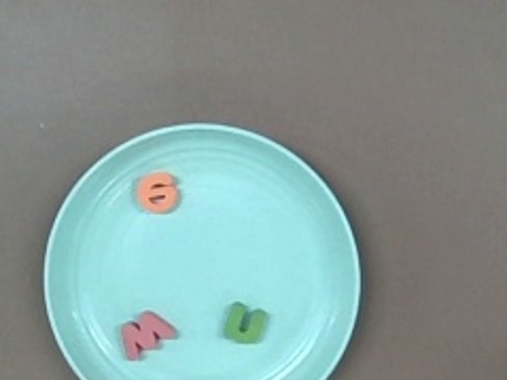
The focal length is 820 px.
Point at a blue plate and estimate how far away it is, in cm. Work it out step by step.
Pixel: (253, 234)
Opposite edges: (45, 280), (359, 280)
Apparent size = 359 - 45 = 314 px
Actual size ≈ 19.7 cm
Distance = focal length * actual size / apparent size = 820 * 19.7 / 314 = 51.4 cm
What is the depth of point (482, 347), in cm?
54.1
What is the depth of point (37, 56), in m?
0.524
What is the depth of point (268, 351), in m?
0.538
